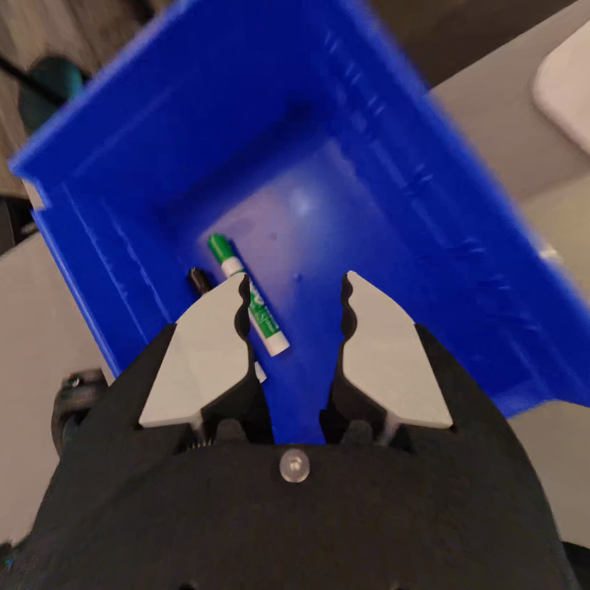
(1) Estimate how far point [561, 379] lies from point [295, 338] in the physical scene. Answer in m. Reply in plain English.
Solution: About 0.168 m.
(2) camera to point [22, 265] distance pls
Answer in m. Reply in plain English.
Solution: About 0.389 m.
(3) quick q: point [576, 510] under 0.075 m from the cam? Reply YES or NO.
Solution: NO
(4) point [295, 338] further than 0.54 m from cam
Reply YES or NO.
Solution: NO
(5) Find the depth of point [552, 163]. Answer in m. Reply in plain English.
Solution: I'd estimate 0.187 m.
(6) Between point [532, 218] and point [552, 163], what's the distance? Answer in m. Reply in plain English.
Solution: I get 0.043 m.
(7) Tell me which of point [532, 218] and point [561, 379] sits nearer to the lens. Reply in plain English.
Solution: Should be point [561, 379].
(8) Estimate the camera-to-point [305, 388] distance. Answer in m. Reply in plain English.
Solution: Estimated at 0.225 m.
